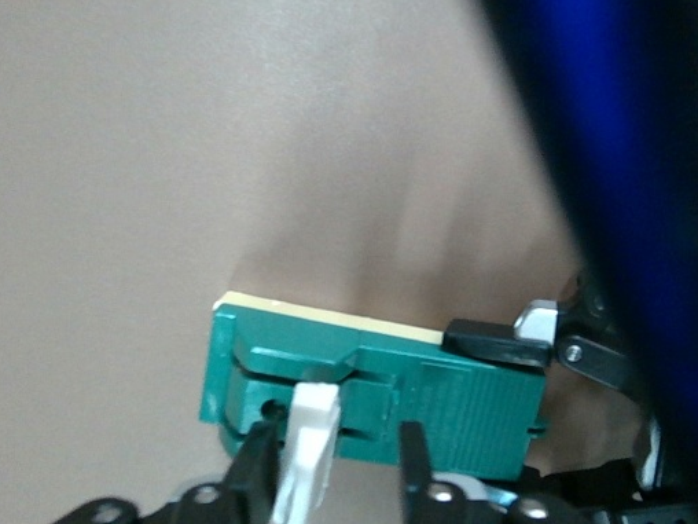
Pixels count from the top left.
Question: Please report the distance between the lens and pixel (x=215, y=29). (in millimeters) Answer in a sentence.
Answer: Pixel (x=215, y=29) sits 191 mm from the camera.

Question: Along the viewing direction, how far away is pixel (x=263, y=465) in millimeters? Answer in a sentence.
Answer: As far as I can tell, pixel (x=263, y=465) is 138 mm from the camera.

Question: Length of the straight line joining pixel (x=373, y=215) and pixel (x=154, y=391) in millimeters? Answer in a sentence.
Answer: Pixel (x=154, y=391) lies at a distance from pixel (x=373, y=215) of about 113 mm.

